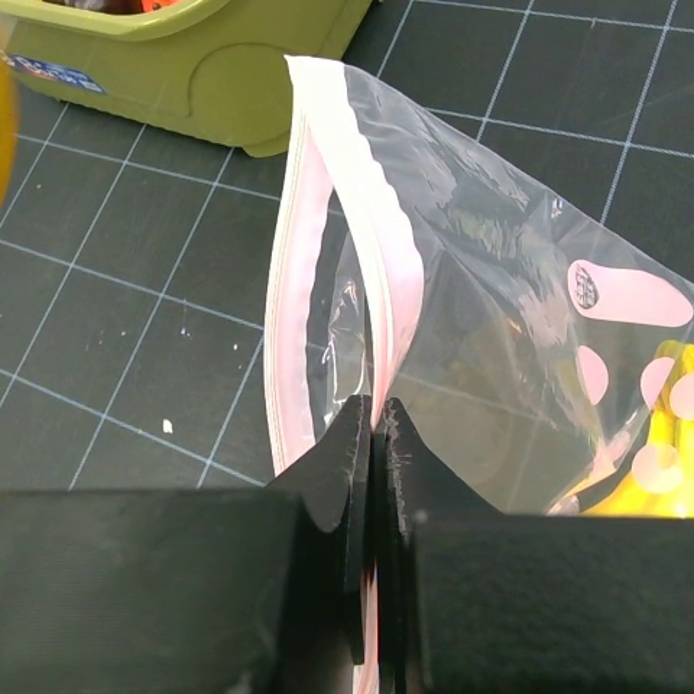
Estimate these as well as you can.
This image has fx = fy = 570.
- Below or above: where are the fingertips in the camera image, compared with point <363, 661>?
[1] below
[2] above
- 2
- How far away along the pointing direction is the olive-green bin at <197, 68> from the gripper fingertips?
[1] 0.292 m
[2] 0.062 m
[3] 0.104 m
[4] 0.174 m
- 1
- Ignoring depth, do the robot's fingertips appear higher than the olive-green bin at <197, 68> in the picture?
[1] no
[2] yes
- 1
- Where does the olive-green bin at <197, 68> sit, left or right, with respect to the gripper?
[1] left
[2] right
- 1
